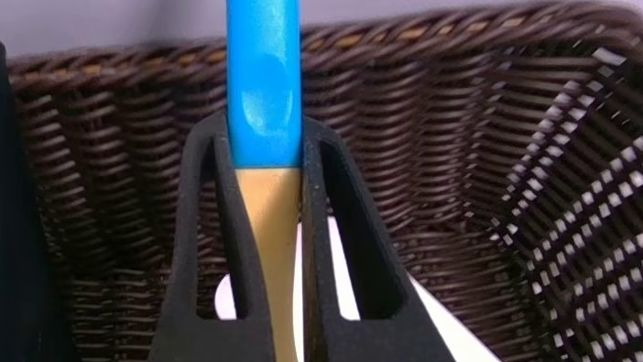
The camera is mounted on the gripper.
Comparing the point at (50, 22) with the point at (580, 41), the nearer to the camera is the point at (50, 22).
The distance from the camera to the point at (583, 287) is 22.6 cm.
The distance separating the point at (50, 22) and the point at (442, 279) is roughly 17.8 cm.
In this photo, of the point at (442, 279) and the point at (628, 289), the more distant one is the point at (442, 279).
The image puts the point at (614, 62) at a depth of 20.0 cm.
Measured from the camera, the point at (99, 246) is 23.4 cm away.
